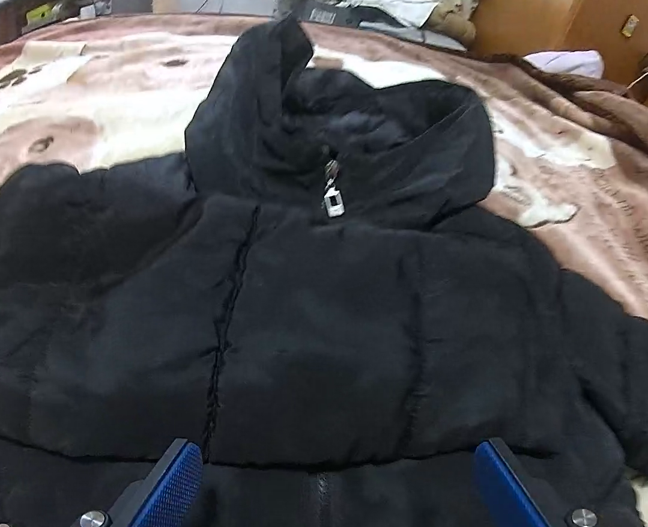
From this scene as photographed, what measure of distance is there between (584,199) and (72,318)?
24.46 inches

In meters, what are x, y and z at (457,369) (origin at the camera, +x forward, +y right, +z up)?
(0.177, 0.069, -0.053)

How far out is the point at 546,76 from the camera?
0.775 metres

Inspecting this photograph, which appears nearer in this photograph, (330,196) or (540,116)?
(330,196)

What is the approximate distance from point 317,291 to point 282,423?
6.5cm

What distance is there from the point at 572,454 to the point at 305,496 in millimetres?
176

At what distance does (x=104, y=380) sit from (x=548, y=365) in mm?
268

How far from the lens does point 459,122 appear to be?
30.7cm

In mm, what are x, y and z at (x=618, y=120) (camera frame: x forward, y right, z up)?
(540, 583, 334)

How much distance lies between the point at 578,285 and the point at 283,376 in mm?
285

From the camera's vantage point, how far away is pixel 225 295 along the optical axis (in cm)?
17.0

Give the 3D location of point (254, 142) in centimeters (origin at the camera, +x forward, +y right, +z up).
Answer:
(28.1, -5.4, 9.7)

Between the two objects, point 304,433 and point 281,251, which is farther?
point 281,251

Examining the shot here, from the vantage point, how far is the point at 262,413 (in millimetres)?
147

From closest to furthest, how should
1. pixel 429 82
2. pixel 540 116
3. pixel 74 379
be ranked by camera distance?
pixel 74 379 → pixel 429 82 → pixel 540 116

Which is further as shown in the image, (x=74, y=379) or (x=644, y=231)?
(x=644, y=231)

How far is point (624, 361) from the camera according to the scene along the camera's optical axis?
0.778 ft

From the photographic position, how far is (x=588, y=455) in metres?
0.178

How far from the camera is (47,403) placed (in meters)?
0.130

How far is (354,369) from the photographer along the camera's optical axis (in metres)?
0.162

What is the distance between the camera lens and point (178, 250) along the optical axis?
177mm

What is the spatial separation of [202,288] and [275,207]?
0.066 metres

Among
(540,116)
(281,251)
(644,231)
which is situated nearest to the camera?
(281,251)
